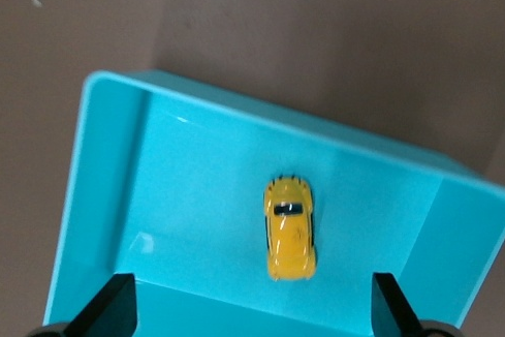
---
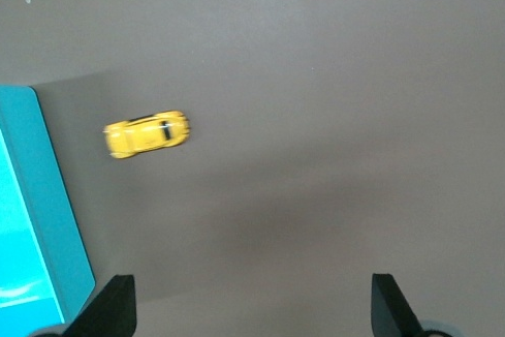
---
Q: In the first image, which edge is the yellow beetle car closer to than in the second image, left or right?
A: Right
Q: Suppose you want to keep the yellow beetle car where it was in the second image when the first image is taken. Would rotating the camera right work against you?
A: No
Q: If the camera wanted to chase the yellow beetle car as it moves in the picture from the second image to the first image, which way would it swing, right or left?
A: Right
